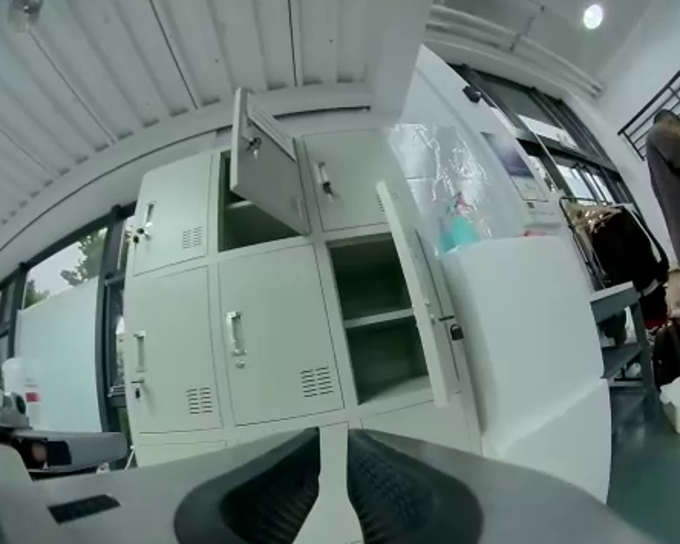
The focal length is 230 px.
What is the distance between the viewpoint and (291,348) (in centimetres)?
51.5

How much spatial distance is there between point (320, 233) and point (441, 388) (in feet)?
1.574

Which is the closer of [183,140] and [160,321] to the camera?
[160,321]

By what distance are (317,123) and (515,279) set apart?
1.595 metres

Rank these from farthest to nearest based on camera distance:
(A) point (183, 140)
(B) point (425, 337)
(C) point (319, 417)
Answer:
(A) point (183, 140) > (C) point (319, 417) > (B) point (425, 337)

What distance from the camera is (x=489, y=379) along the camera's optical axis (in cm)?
49.3

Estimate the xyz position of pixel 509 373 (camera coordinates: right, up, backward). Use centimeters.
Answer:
(43.8, -24.0, -48.3)

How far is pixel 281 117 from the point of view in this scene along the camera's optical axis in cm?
156.9

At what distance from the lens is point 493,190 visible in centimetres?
87.6

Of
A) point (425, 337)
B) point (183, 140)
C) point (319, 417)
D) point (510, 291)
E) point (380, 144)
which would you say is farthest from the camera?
point (183, 140)

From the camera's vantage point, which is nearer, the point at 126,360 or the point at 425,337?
the point at 425,337

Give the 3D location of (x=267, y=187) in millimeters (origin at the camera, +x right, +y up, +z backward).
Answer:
(-164, 197, -514)

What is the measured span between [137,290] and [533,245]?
122.0 cm

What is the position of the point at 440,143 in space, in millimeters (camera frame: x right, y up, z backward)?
(444, 583, -960)

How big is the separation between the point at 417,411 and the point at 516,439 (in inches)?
11.85

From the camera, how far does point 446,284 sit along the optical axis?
626 millimetres

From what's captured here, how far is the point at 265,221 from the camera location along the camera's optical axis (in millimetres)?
818

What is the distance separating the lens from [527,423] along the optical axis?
436mm

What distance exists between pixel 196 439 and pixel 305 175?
807 mm

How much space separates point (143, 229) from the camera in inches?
24.45

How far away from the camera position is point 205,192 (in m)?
0.682

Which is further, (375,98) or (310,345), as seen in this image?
(375,98)

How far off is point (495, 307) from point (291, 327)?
1.724ft
